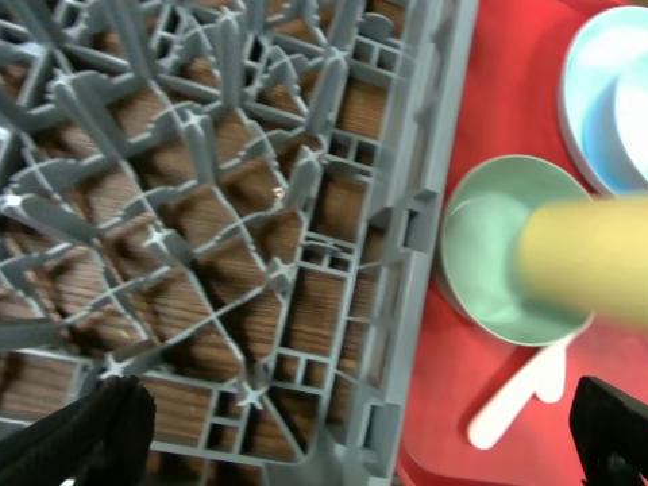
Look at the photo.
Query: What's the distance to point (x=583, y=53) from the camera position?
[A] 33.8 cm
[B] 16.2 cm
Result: [A] 33.8 cm
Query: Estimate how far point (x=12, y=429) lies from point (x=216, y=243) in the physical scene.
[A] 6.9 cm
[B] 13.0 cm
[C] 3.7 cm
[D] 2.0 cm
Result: [B] 13.0 cm
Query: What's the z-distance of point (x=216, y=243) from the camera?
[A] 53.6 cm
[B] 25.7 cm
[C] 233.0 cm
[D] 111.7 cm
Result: [B] 25.7 cm
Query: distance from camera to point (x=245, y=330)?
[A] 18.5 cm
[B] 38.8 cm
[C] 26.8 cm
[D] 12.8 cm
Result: [C] 26.8 cm
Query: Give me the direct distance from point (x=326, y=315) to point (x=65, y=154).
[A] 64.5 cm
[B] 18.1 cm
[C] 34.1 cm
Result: [B] 18.1 cm
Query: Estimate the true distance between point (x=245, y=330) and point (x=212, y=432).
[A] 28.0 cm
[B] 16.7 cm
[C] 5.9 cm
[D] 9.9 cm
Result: [C] 5.9 cm
